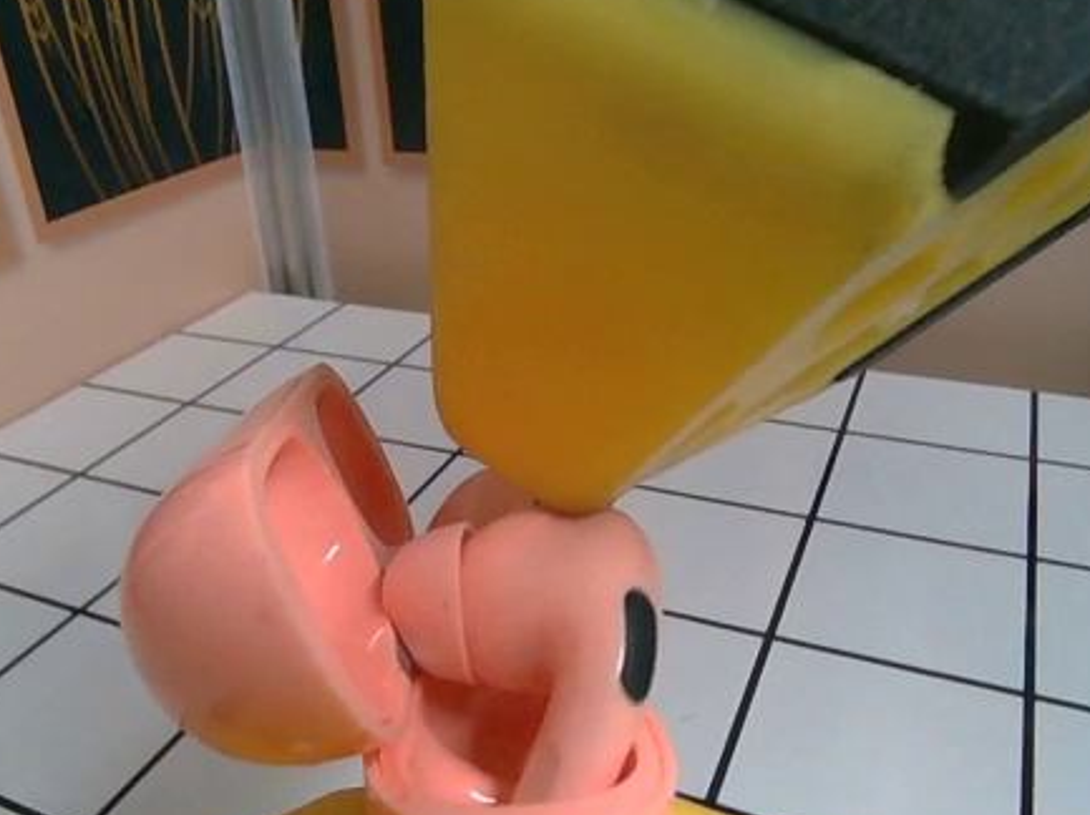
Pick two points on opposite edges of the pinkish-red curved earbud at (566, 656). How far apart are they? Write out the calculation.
Actual size: about 1.6 cm
Endpoints: (414, 656), (653, 656)
Size in the image = 653 - 414 = 239 px
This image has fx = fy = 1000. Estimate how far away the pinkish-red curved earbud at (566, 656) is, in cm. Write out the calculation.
Depth = focal length * actual size / size in the image = 1000 * 1.6 / 239 = 6.7 cm
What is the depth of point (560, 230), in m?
0.061
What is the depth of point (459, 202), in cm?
6.5
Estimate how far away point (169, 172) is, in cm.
74.5
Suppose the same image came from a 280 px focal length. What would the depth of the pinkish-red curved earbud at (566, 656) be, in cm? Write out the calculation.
Depth = focal length * actual size / size in the image = 280 * 1.6 / 239 = 1.9 cm
